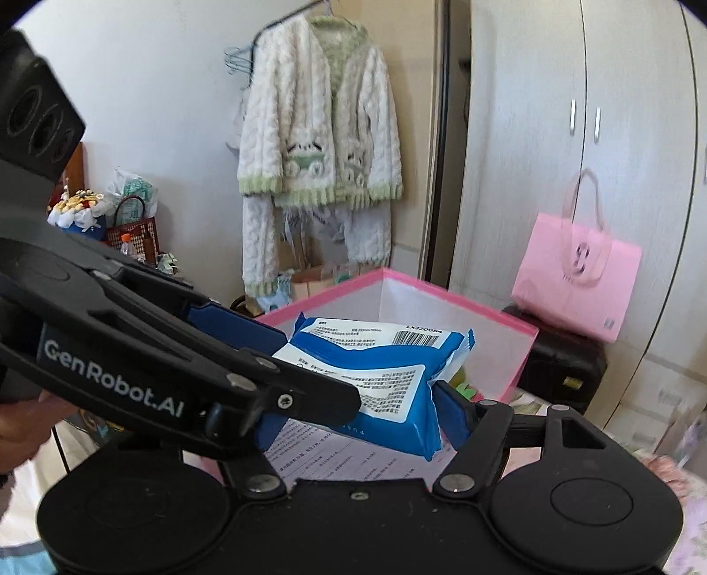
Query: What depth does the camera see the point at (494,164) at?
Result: 83.5 cm
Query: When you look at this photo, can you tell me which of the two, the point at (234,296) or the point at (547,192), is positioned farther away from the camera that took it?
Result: the point at (234,296)
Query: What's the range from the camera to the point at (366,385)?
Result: 14.1 cm
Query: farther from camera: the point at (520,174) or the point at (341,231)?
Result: the point at (341,231)
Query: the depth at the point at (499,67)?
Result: 68.8 cm
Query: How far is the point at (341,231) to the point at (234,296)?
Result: 66.3 cm
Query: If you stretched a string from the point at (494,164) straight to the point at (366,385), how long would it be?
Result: 92.4 cm
